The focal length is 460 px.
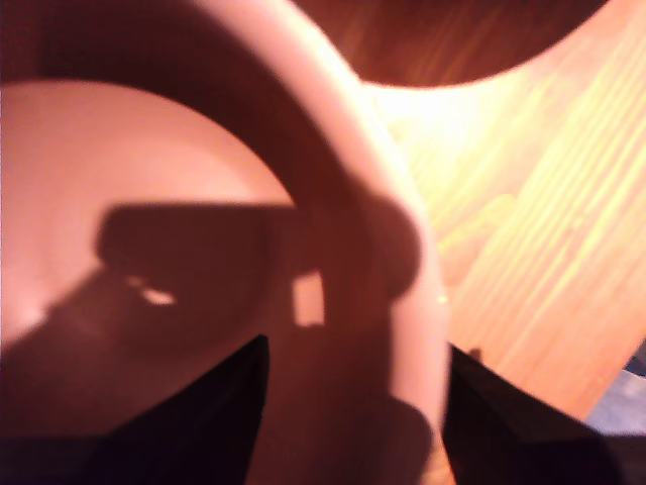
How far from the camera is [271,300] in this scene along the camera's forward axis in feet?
0.595

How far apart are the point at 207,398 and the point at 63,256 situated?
117mm

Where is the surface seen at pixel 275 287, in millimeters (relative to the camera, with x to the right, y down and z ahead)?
(-20, 19, 181)

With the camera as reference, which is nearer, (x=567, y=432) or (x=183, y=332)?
(x=567, y=432)

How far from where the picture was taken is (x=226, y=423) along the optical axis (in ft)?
0.323

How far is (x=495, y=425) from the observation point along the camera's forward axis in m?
0.086

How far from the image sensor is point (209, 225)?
0.178m

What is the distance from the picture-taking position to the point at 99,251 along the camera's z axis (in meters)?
0.178

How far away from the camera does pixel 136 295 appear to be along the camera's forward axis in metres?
0.184

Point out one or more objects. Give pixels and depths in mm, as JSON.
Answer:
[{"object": "metallic pot", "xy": [152, 202], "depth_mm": 173}]

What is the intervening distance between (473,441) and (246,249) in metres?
0.113

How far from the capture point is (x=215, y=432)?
9.3cm

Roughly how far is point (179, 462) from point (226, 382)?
25mm

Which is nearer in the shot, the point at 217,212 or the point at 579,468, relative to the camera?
the point at 579,468

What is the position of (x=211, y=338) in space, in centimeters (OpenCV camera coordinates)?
(-4.8, 4.1, 19.1)

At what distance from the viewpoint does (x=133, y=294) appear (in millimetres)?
184

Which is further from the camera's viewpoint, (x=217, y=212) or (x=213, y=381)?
(x=217, y=212)

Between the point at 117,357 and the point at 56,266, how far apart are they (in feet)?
0.142
